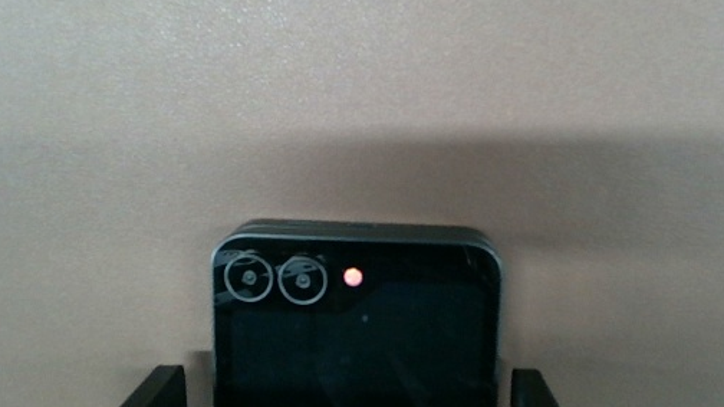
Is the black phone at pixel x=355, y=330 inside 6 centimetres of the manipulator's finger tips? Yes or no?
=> Yes.
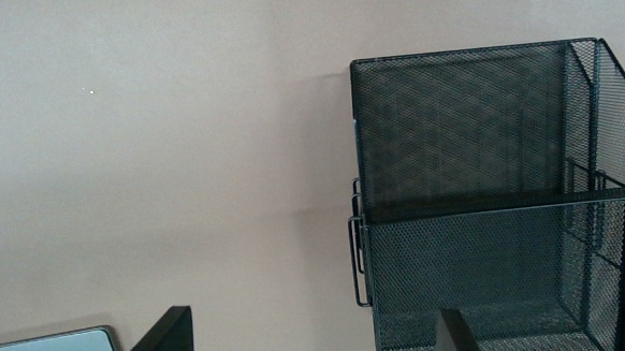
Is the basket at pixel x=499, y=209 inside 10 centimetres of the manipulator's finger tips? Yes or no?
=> No.
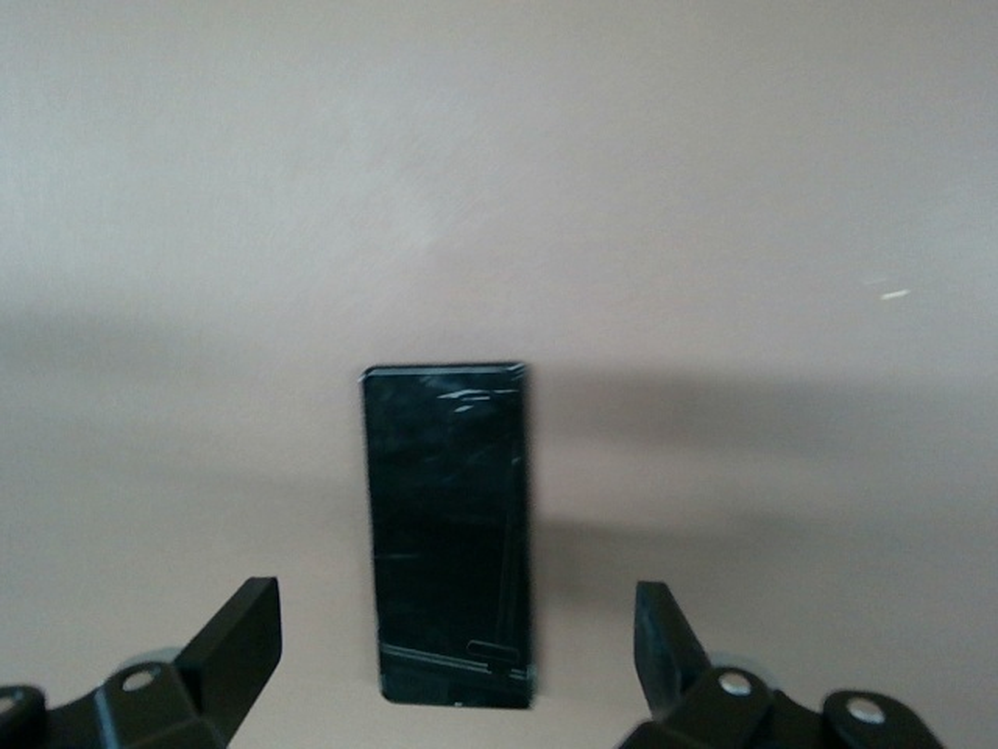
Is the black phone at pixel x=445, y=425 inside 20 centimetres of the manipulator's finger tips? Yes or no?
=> Yes.
